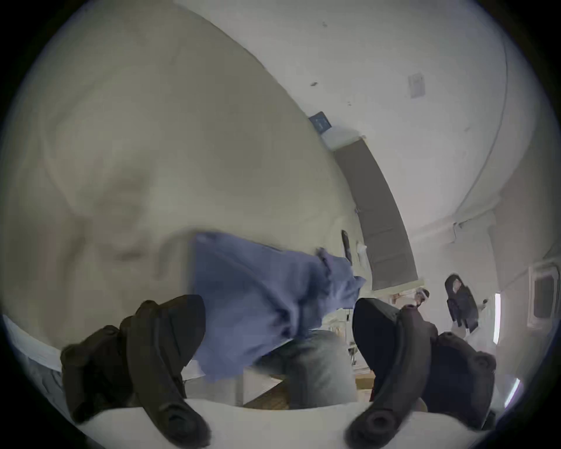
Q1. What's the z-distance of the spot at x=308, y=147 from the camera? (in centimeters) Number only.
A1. 65.7

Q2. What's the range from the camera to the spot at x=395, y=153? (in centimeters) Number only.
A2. 138.4

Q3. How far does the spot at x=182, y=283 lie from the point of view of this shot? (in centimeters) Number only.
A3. 12.8

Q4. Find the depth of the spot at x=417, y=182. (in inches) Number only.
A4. 70.3

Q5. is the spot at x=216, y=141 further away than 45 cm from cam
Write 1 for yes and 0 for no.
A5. 0

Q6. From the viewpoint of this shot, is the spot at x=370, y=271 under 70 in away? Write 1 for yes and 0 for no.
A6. 1

